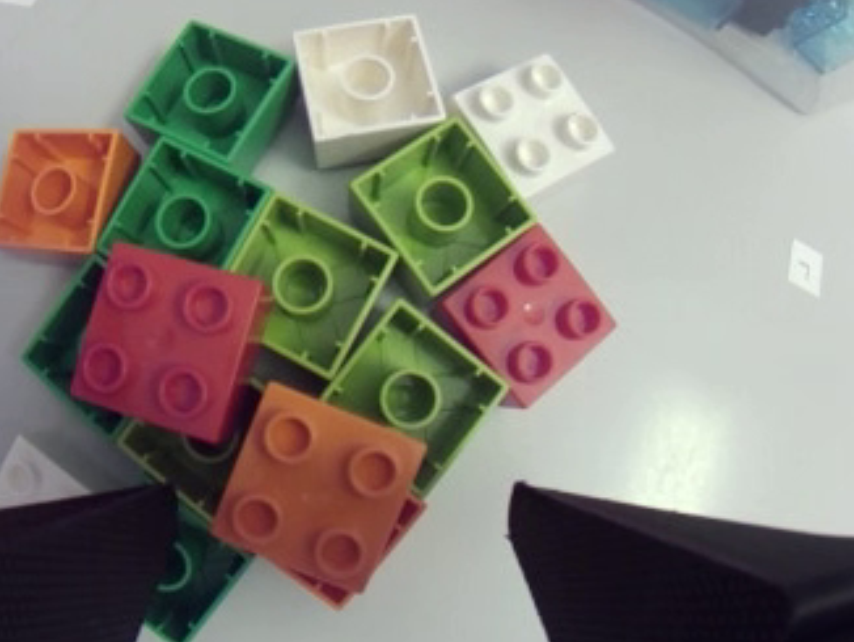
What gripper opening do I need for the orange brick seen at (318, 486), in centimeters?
3.2 centimeters
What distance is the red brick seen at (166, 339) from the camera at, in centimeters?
10.7 centimeters
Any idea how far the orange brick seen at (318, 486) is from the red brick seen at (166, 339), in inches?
1.5 inches
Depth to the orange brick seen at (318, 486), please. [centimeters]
10.5 centimeters
